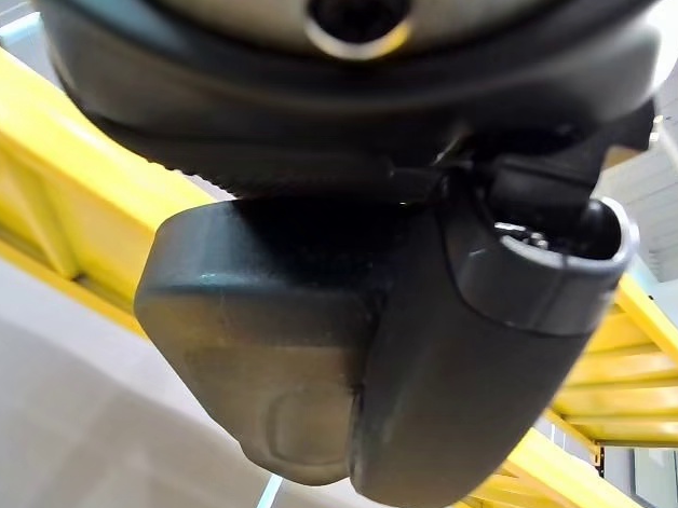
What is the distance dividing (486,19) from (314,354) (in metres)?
0.07

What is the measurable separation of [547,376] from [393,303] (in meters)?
0.03

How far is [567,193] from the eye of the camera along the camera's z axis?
0.187 feet

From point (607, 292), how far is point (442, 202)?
1.29 inches

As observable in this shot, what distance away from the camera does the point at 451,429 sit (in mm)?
73

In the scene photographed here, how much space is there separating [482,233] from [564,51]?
0.092ft

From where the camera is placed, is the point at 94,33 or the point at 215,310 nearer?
the point at 94,33

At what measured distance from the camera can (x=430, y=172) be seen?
62 millimetres

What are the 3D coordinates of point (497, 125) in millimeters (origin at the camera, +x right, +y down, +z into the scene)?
(26, -21, 54)

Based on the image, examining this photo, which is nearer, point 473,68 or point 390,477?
point 473,68

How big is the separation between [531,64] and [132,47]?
2.26 inches

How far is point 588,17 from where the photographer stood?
0.141 ft

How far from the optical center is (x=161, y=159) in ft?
0.21

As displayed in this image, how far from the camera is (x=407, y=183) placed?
0.07m

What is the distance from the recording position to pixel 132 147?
6.4cm

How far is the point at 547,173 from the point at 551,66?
0.055 feet

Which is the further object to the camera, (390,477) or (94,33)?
(390,477)

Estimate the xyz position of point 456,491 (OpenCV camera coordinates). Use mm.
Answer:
(32, 65, 85)

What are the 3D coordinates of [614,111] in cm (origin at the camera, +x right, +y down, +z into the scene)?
(4.3, -2.2, 5.0)

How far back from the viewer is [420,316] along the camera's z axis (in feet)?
0.22

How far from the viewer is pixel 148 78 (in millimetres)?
53
